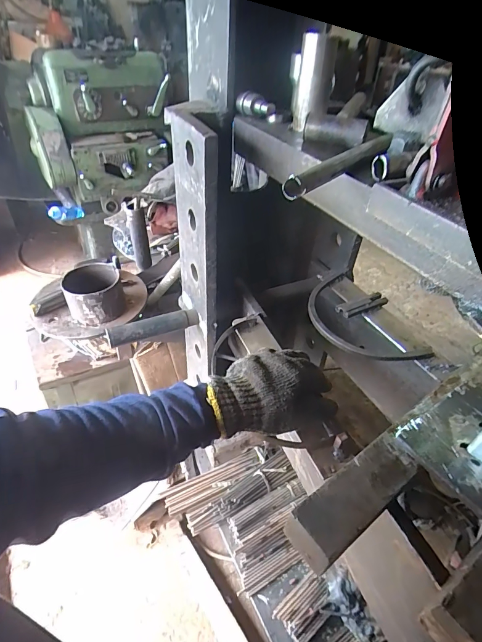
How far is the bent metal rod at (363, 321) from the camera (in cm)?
60.6
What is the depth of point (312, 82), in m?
0.413
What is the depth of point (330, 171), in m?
0.325
